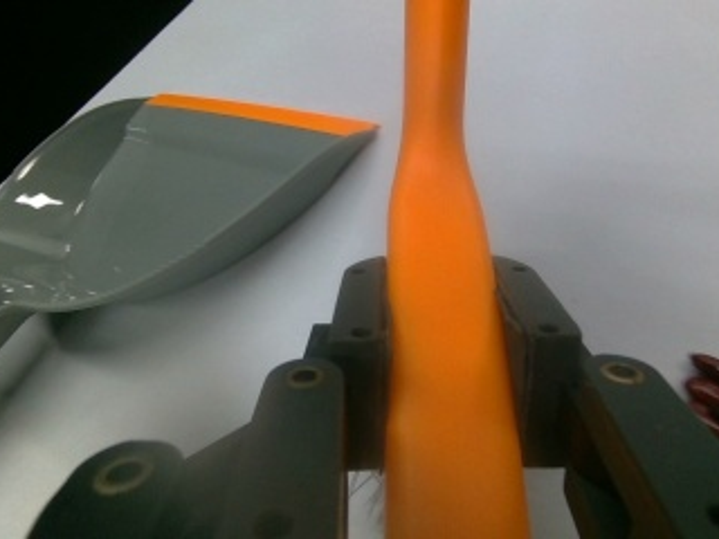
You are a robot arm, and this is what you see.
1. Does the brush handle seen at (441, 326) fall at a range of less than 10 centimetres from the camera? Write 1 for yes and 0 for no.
1
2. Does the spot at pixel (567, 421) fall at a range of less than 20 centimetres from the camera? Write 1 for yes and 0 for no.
1
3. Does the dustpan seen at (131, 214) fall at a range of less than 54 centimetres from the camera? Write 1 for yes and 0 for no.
1
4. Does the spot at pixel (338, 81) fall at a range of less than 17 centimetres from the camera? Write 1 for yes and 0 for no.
0
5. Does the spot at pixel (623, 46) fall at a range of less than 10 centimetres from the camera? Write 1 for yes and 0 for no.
0
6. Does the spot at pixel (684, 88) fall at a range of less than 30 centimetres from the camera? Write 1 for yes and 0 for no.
1
